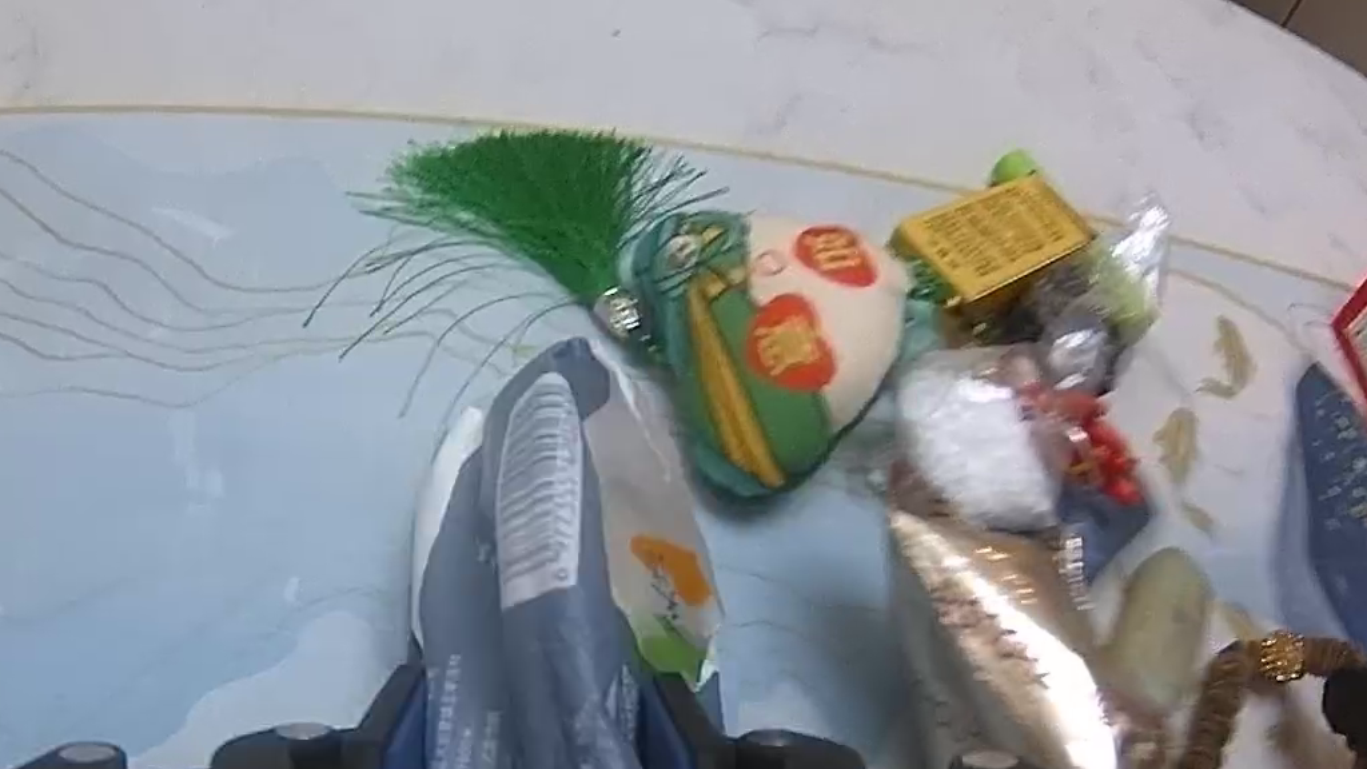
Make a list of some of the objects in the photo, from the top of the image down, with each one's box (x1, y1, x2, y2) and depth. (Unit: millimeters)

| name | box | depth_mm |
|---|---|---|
| yellow small box | [892, 175, 1093, 306] | 265 |
| green stone | [1107, 547, 1213, 709] | 217 |

